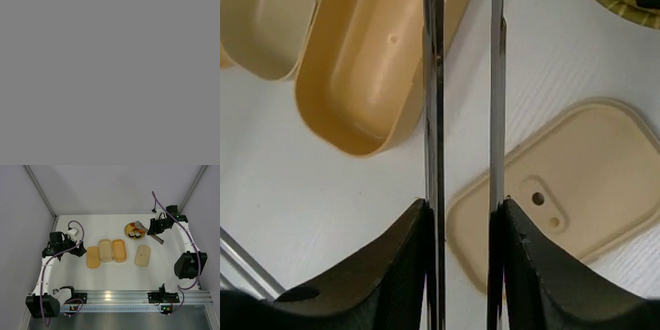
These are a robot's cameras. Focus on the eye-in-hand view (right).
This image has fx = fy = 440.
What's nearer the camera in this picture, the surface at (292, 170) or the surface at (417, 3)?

the surface at (417, 3)

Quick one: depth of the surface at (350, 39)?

382 millimeters

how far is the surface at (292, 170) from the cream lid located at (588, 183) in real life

287 millimeters

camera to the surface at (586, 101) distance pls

310 millimeters

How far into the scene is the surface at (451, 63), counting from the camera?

352 millimeters

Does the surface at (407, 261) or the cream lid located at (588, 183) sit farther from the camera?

the cream lid located at (588, 183)

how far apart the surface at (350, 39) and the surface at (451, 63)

94 millimeters

